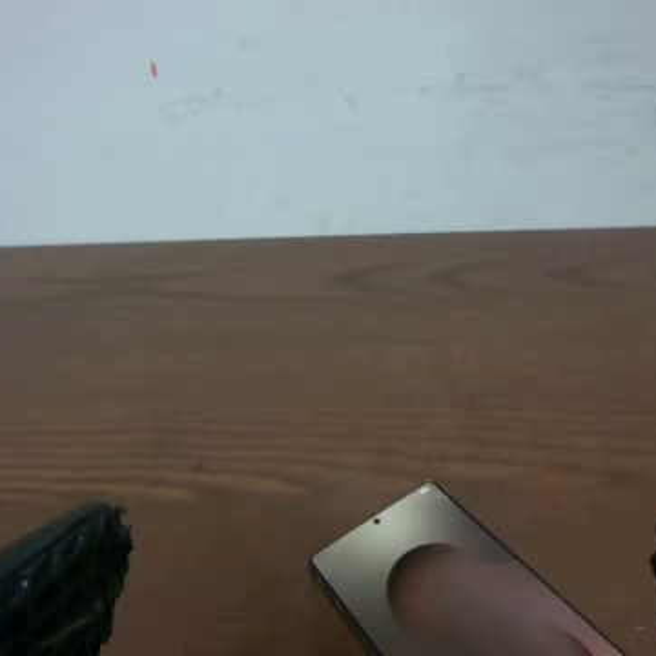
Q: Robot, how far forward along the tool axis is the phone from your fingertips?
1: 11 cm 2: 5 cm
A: 1
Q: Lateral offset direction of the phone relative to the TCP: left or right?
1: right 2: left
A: 1
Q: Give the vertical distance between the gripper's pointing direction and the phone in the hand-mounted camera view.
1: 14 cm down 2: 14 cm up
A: 1
